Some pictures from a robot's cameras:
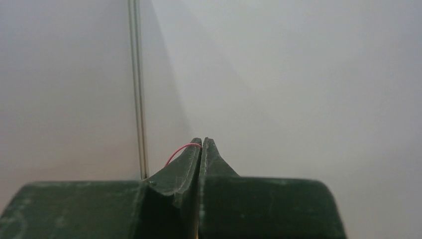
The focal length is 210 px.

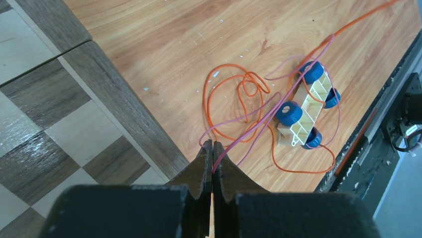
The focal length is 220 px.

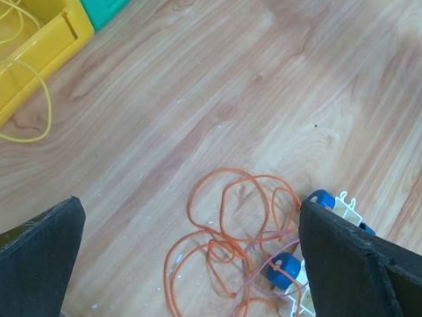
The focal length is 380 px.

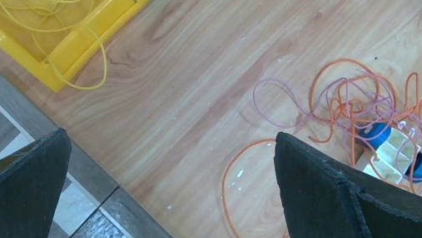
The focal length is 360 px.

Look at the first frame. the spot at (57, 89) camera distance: 70.4 cm.
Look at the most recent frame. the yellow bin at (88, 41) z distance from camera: 28.8 cm.
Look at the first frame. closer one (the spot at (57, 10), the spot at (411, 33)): The spot at (411, 33).
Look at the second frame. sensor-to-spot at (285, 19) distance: 26.2 cm.
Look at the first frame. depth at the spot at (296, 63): 37.6 cm.
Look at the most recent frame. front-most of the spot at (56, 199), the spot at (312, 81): The spot at (56, 199).
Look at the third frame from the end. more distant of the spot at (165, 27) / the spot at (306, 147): The spot at (306, 147).
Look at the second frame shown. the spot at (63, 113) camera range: 12.5 cm.
